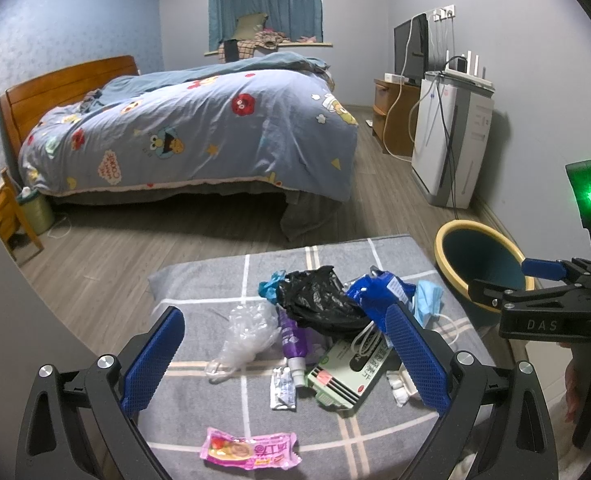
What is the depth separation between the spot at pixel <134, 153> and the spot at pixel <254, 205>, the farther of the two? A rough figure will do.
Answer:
Approx. 26 centimeters.
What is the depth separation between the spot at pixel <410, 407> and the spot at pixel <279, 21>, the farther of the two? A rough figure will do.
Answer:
Approx. 223 centimeters.
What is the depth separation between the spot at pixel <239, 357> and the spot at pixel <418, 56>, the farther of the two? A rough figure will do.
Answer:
Approx. 79 centimeters.
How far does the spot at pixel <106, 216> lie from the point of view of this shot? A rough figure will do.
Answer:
Approx. 102 centimeters.
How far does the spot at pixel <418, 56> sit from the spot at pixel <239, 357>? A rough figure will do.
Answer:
Approx. 170 centimeters.
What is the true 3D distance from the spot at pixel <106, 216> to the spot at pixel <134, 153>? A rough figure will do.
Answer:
Approx. 48 centimeters.
